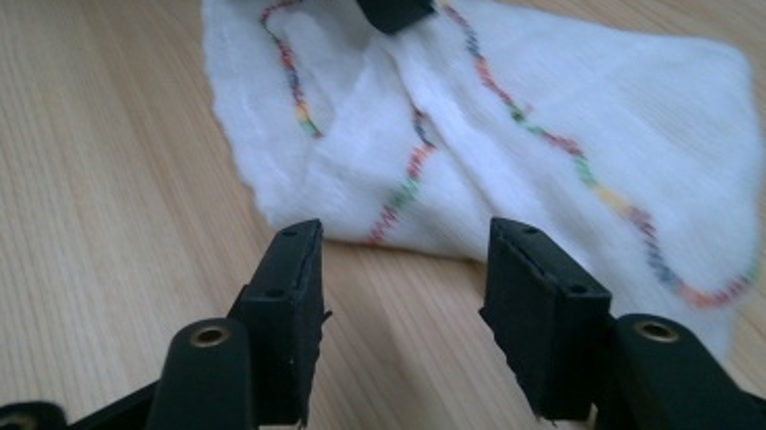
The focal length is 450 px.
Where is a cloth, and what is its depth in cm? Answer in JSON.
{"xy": [563, 123], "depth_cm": 13.9}
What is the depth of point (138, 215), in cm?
14.8
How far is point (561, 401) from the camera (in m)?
0.071
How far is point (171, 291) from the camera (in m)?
0.136
